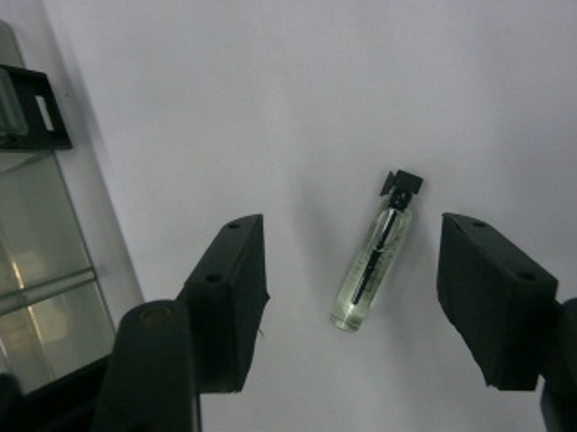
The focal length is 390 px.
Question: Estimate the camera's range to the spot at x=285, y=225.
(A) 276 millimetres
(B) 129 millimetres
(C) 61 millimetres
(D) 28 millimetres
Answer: (B) 129 millimetres

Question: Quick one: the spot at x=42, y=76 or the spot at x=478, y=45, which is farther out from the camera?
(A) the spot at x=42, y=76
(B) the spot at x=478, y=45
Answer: (A) the spot at x=42, y=76

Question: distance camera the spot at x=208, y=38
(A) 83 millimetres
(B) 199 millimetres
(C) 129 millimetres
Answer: (C) 129 millimetres

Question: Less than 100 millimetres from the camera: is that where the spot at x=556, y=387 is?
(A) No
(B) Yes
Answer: (B) Yes

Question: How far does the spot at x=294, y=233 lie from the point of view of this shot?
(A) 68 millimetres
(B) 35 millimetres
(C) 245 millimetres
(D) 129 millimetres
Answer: (D) 129 millimetres

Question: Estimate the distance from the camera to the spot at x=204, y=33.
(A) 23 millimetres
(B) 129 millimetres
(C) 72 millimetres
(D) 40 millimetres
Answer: (B) 129 millimetres

